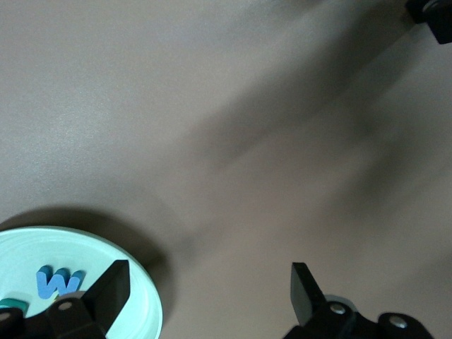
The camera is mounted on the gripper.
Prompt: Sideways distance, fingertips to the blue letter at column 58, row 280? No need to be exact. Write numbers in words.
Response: One hundred fifty-two millimetres to the left

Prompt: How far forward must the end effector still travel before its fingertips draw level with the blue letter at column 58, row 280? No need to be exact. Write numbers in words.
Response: Ninety millimetres

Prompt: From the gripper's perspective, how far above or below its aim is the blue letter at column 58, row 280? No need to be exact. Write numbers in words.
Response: Forty-nine millimetres down

